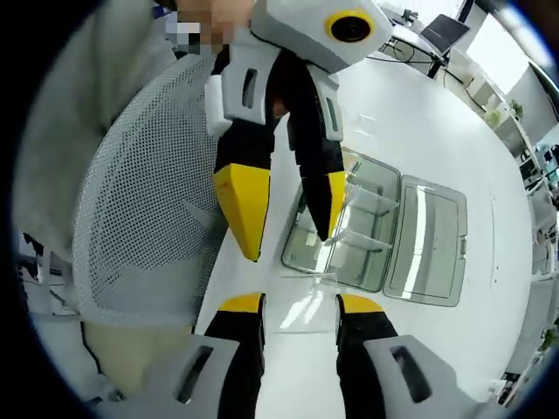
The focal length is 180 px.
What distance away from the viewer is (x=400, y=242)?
0.20 meters

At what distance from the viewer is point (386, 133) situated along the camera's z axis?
300 millimetres

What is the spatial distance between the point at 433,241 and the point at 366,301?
0.18 metres

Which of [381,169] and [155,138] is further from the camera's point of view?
[381,169]

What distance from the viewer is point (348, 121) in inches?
11.81

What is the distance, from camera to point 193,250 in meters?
0.22

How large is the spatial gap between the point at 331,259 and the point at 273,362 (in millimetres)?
163

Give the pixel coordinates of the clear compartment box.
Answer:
(350, 231)

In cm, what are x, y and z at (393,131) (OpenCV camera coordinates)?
(19.8, -16.3, 30.4)

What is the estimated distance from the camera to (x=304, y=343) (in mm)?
193

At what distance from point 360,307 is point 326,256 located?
0.476 ft

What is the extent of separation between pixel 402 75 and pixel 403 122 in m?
0.29

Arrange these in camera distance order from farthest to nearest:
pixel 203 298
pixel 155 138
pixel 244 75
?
pixel 203 298 > pixel 155 138 > pixel 244 75

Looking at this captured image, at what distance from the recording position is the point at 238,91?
2.67 inches

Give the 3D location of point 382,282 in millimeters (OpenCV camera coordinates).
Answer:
(97, 77, 177)

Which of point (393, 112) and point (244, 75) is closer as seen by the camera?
point (244, 75)

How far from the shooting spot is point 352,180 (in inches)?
10.29

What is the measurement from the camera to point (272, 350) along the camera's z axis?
0.616 feet
